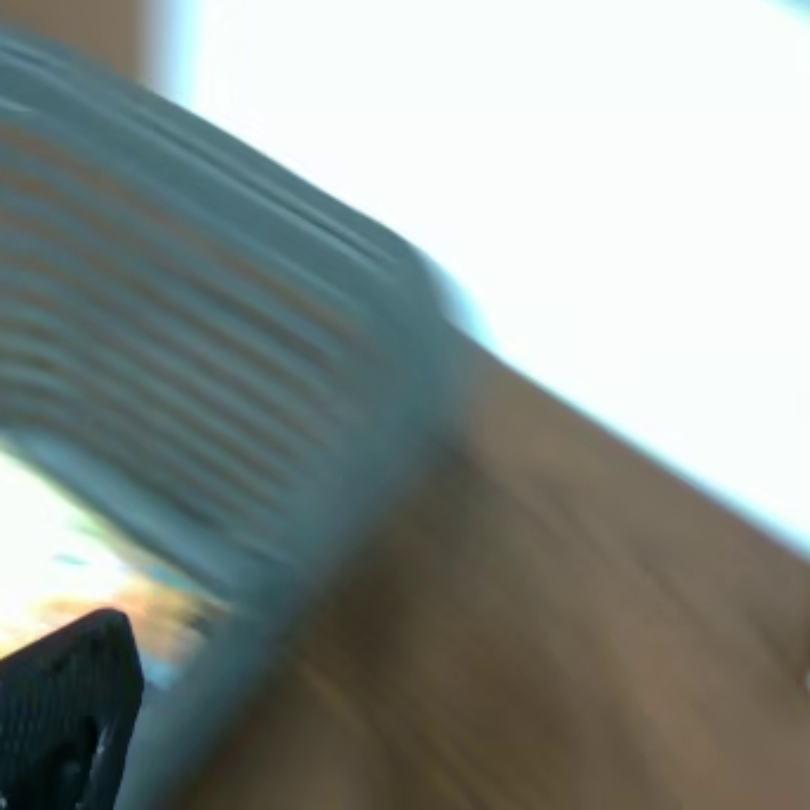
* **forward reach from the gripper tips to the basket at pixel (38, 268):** 29.2 centimetres
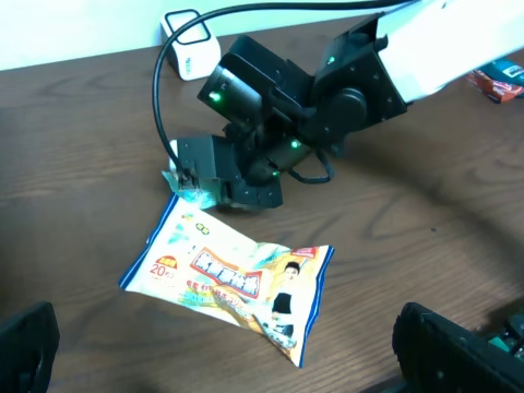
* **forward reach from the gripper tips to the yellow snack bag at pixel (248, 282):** 25.8 centimetres
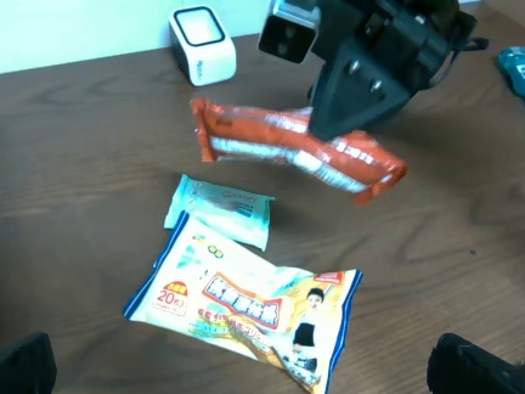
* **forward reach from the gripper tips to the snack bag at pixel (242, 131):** 21.4 centimetres
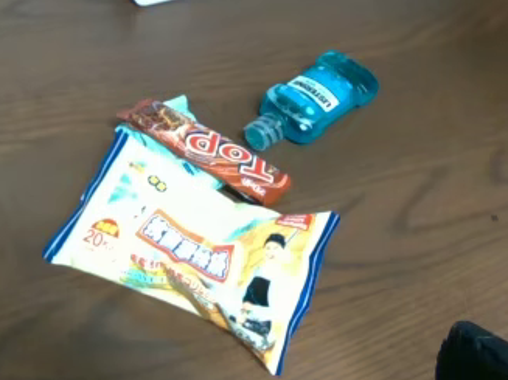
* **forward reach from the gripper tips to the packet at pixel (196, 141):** 37.8 centimetres
